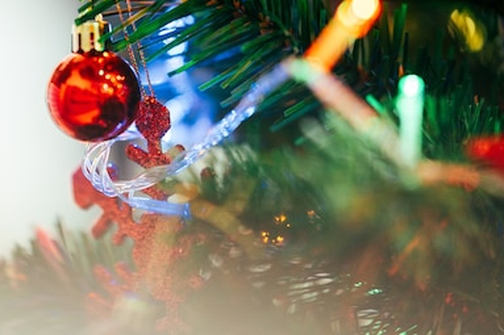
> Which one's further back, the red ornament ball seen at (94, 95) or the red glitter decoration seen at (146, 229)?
The red glitter decoration, I'd say.
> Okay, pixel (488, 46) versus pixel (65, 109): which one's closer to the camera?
Pretty sure it's pixel (65, 109).
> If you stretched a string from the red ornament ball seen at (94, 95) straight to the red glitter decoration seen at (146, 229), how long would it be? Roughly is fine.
It comes to 7 cm.
